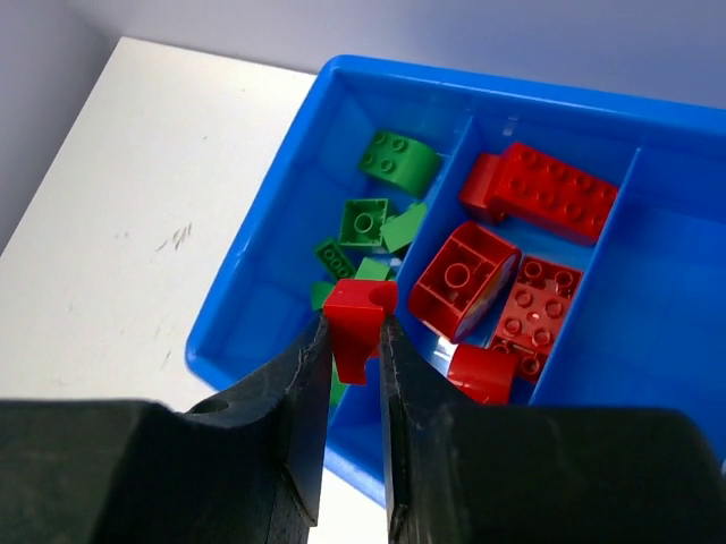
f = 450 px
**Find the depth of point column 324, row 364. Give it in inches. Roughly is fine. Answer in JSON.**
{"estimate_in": 5}

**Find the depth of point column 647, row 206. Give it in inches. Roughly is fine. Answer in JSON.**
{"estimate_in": 10}

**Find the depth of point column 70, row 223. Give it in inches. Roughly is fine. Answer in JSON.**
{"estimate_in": 18}

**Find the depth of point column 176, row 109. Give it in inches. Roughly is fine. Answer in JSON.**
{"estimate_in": 17}

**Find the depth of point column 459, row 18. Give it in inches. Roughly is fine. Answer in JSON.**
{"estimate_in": 10}

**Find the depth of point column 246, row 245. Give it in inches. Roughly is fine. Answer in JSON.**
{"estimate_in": 10}

